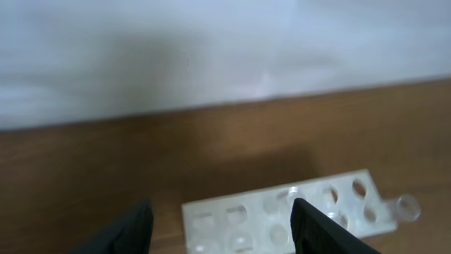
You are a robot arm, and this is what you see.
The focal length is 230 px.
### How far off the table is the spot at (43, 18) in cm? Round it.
16 cm

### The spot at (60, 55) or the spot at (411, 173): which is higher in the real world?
the spot at (60, 55)

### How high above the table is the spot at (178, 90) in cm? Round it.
4 cm

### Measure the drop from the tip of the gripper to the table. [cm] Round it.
19 cm

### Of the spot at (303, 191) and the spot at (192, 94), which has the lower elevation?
the spot at (192, 94)

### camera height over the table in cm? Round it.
29 cm

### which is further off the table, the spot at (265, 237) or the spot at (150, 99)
the spot at (265, 237)

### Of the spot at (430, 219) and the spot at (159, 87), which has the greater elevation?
the spot at (159, 87)

